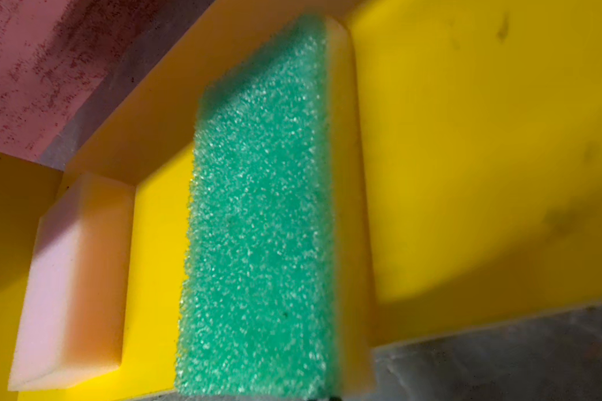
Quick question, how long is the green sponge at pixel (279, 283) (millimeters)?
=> 110 millimeters, roughly.
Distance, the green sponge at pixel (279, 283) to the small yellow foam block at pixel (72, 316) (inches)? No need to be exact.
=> 5 inches
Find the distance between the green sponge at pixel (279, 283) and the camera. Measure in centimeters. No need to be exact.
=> I'd say 11 centimeters.
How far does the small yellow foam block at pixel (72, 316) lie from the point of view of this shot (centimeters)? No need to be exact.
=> Looks like 19 centimeters.
